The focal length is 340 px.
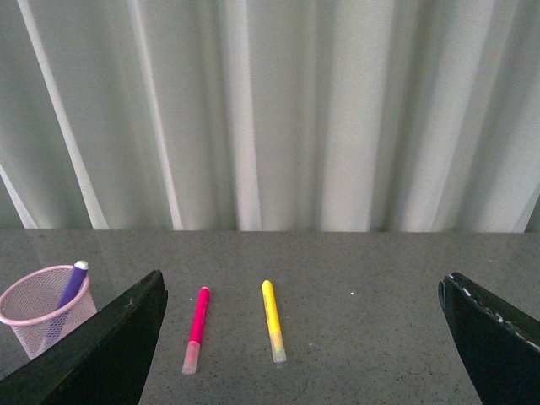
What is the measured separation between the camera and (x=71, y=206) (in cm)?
69.8

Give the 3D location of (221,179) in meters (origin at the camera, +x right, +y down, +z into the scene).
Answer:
(-0.094, -0.052, 0.645)

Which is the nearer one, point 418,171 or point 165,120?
point 165,120

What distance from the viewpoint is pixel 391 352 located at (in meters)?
0.407

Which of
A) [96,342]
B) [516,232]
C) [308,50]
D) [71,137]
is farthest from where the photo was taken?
[516,232]

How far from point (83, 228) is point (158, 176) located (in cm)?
23.9

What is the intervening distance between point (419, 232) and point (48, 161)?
0.719m

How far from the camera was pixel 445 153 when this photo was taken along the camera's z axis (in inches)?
21.27

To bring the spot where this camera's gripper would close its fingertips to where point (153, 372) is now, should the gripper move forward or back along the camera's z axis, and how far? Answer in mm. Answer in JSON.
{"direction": "forward", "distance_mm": 291}

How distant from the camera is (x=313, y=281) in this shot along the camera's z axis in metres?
0.522

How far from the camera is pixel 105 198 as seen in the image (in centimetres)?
63.6

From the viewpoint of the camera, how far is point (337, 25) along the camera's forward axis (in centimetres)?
47.3

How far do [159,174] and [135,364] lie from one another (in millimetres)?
576

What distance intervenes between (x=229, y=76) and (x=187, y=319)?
0.367 m

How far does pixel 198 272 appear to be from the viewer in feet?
1.793

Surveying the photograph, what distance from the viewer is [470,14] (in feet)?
1.456

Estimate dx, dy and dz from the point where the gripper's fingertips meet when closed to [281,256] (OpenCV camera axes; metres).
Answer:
(0.010, 0.063, 0.480)

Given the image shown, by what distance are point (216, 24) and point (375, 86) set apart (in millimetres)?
257

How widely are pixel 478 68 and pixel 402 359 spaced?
1.340ft

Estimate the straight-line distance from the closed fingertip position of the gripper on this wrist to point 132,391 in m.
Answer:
0.052

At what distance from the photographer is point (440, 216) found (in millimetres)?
616

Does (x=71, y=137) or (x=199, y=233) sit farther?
(x=199, y=233)

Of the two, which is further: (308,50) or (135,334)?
(308,50)

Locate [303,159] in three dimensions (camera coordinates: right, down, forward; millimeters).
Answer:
(59, -85, 606)

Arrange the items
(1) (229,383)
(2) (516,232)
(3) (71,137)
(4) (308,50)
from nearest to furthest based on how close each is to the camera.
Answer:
(1) (229,383) < (4) (308,50) < (3) (71,137) < (2) (516,232)

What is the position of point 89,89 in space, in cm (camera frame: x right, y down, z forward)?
(-29.3, -19.0, 54.0)

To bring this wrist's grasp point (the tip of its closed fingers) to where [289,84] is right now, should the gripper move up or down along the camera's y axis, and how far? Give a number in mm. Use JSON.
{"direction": "up", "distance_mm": 213}
